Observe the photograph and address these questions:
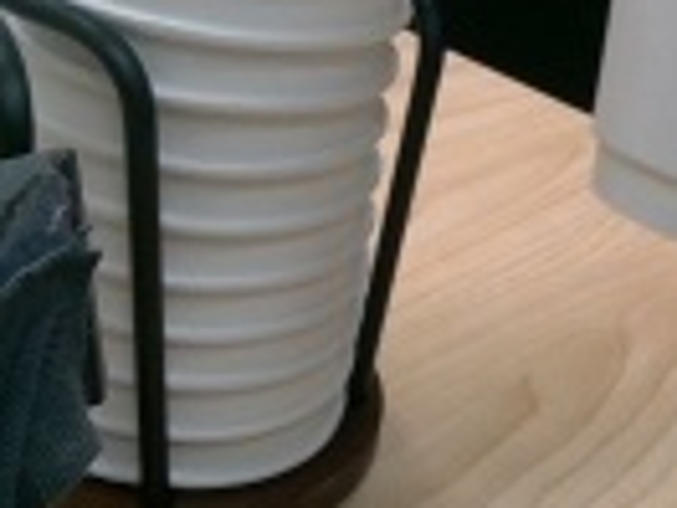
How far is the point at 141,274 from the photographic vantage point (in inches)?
9.52

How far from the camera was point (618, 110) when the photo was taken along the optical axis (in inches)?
7.36

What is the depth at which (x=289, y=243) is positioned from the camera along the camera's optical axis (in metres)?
0.253

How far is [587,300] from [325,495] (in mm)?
147

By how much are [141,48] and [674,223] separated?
109mm

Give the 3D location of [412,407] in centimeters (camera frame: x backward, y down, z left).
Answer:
(-33.3, 4.5, -2.3)

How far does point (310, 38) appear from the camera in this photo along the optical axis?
0.226 meters

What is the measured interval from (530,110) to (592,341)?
0.199 meters

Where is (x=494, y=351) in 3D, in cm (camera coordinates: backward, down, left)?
(-36.2, 3.2, -5.2)

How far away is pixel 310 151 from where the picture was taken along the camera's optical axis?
0.797ft

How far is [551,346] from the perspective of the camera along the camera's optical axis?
367 mm

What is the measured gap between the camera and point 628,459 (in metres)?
0.321

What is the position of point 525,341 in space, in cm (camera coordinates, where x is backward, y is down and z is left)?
(-36.8, 2.9, -6.3)

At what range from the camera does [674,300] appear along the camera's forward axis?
15.75 inches

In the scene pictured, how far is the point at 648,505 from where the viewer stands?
0.999 ft
